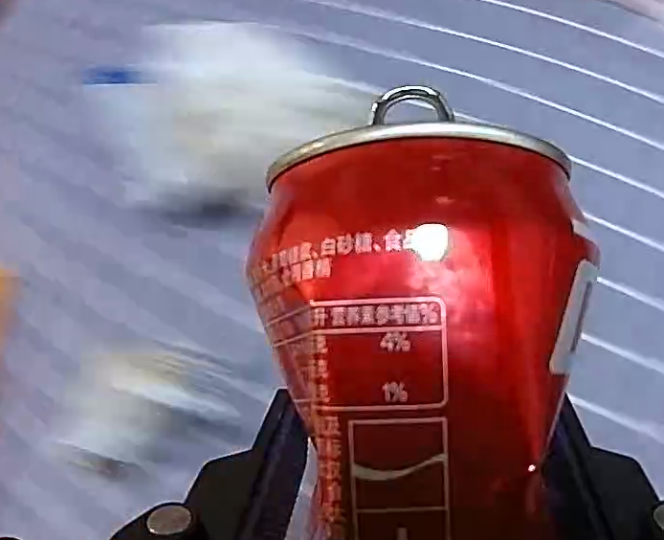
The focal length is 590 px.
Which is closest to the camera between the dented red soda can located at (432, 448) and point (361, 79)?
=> It's the dented red soda can located at (432, 448).
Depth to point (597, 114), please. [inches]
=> Roughly 10 inches.
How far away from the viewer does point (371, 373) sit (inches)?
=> I'd estimate 3 inches.
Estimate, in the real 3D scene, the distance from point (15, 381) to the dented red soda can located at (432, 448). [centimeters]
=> Somewhere around 26 centimeters.
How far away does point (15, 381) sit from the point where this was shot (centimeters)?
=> Maybe 27 centimeters.
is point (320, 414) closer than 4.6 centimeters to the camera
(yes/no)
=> no
